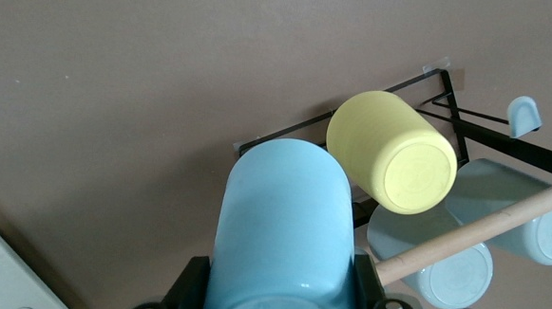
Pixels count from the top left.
Estimate the yellow cup near (395, 156)'s real width, not how big it looks in the image.
Answer:
6.0 cm
In terms of distance to the camera, which is greater: the light blue cup near (279, 299) or the yellow cup near (395, 156)?
Answer:
the yellow cup
I want to know how far the light blue cup near (279, 299) is from the yellow cup near (395, 156).
Answer:
12.8 cm
how big is the yellow cup near (395, 156) lengthwise
Answer:
10.1 cm
